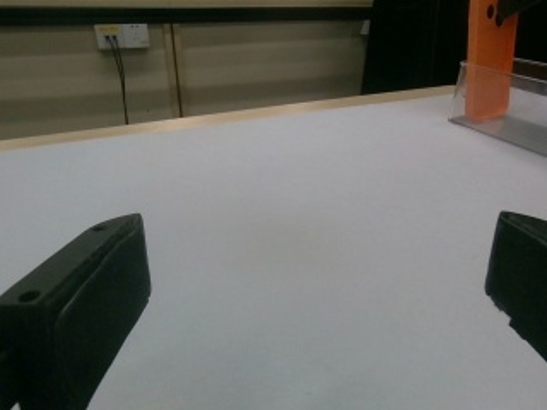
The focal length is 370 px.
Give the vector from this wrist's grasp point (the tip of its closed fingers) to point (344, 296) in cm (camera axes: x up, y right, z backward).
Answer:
(-4.5, 2.9, -9.9)

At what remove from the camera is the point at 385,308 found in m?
0.205

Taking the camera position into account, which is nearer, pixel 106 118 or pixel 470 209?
pixel 470 209

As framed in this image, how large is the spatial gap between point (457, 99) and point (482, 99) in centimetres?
3.4

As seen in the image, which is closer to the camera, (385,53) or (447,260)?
(447,260)

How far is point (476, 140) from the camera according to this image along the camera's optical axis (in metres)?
0.420

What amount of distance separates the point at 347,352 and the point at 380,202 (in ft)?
0.494

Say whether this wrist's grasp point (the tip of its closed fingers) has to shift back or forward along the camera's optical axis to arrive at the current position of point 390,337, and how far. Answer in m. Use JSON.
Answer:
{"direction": "forward", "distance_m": 0.075}

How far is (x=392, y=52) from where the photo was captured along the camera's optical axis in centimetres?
144.4

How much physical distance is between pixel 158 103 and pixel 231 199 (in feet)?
4.333

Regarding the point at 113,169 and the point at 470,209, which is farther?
the point at 113,169

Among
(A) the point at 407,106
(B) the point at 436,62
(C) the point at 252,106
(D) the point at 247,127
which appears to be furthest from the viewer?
(C) the point at 252,106

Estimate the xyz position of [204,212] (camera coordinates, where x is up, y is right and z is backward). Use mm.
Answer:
(-6, -53, -285)

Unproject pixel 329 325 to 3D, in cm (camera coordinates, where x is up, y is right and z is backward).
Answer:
(-6.4, 2.9, -19.5)

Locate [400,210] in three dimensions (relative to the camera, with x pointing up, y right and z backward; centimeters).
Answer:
(-0.5, 10.1, -29.0)

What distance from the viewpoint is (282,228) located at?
0.269 m

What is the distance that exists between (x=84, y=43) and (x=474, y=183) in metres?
1.347

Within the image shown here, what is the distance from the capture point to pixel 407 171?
13.76 inches

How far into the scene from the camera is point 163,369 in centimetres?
17.3

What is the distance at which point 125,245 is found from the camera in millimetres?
84

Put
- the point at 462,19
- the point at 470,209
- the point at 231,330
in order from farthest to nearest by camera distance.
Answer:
the point at 462,19, the point at 470,209, the point at 231,330

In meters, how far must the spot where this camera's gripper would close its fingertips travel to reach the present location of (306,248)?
0.138

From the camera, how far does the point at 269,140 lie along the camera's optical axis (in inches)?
15.98

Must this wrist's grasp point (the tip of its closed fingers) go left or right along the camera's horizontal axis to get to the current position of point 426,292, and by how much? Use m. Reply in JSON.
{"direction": "right", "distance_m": 0.078}

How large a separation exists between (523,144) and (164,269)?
0.397 m

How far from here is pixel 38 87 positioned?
4.133ft

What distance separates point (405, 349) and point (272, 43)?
1610 millimetres
